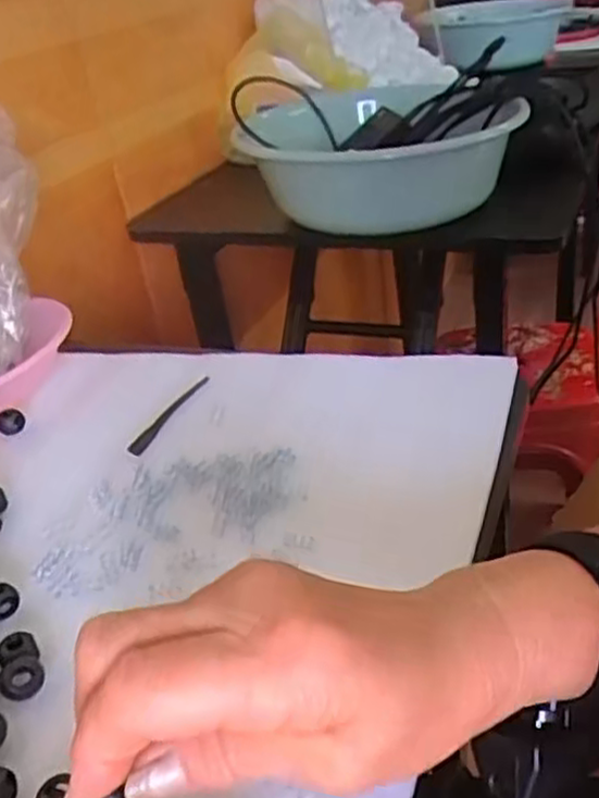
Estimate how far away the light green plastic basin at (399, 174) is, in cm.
81.9
